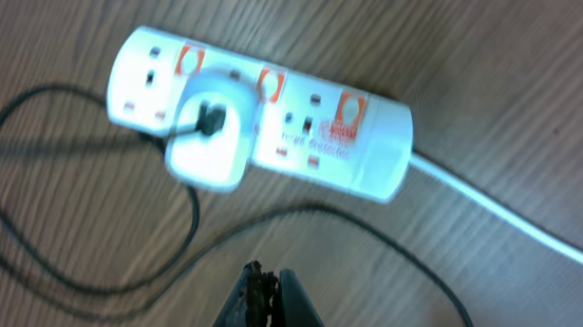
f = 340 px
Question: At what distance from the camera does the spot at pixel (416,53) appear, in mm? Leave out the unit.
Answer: 240

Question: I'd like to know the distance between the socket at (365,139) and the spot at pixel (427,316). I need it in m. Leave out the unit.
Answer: 0.172

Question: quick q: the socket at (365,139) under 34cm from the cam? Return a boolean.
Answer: True

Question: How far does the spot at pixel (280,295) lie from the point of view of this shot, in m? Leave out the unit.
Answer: 0.076

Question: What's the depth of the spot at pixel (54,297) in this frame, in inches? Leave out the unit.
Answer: 12.3

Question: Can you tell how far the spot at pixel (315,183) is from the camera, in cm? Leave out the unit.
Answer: 26.8

